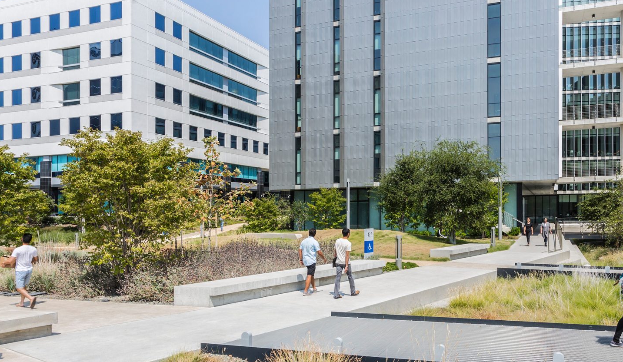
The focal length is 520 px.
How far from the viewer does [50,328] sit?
29.7 feet

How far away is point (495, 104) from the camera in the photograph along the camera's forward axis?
136 feet

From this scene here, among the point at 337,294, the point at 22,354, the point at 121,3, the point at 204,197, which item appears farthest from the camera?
the point at 121,3

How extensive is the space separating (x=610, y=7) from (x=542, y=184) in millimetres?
15419

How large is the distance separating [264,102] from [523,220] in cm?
3643

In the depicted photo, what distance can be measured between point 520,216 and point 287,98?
79.1 feet

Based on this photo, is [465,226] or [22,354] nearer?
[22,354]

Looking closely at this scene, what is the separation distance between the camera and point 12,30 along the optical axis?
50.5 m

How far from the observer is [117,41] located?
151 ft

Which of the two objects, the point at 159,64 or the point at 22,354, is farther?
the point at 159,64

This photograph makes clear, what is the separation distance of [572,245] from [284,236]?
18.5 metres

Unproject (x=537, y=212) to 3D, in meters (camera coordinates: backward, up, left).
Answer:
(-50.34, -3.22, -23.12)

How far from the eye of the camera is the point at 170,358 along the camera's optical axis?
23.4ft

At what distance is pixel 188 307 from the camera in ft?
38.5

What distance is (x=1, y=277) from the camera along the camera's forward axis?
626 inches

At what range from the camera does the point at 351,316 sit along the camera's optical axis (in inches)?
383

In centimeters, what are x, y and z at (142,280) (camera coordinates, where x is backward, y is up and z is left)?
(-1326, -248, 408)

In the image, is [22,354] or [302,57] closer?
[22,354]

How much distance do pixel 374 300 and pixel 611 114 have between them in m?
38.0

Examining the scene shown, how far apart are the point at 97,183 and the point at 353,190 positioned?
35.6 metres

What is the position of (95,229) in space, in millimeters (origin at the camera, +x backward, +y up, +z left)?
(-14227, -1278, 5510)

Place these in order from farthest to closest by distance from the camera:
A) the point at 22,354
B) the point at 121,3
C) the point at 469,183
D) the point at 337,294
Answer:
1. the point at 121,3
2. the point at 469,183
3. the point at 337,294
4. the point at 22,354

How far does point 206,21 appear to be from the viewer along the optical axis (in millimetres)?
55330
